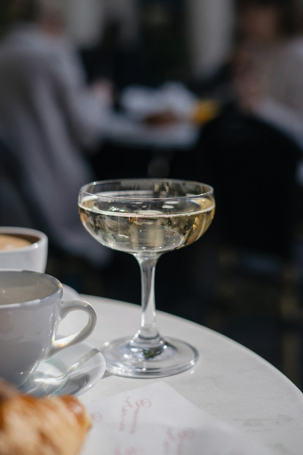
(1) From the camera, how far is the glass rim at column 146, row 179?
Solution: roughly 22.8 inches
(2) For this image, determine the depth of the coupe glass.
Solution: roughly 19.6 inches
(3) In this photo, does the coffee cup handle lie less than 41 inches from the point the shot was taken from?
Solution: yes
